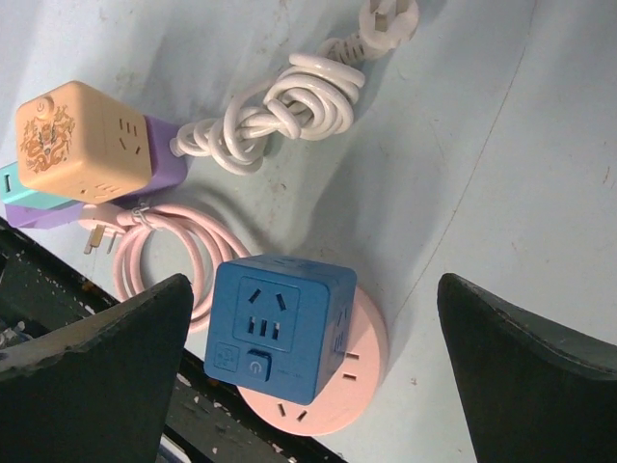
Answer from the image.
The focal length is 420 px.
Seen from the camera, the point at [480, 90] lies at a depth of 25 cm.
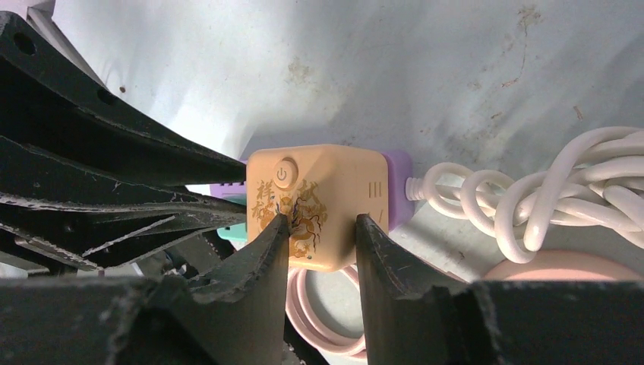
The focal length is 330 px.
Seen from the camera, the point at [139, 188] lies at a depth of 14 cm.
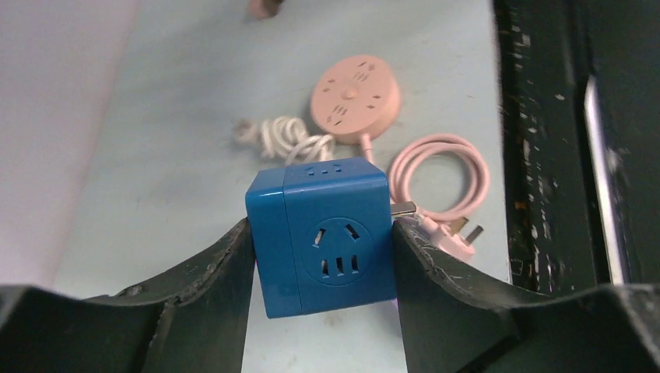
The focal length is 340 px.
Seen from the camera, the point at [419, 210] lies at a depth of 31 cm.
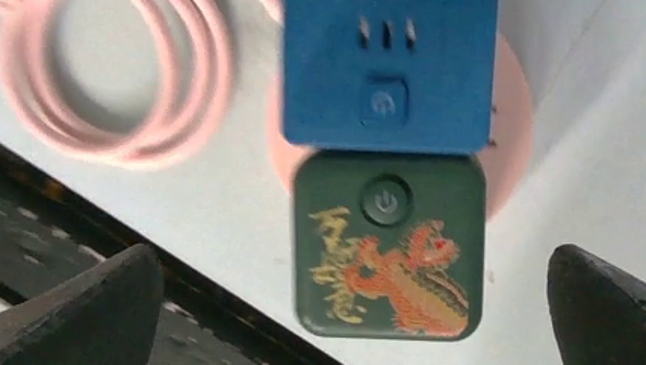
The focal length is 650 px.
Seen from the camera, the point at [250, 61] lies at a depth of 28 cm.
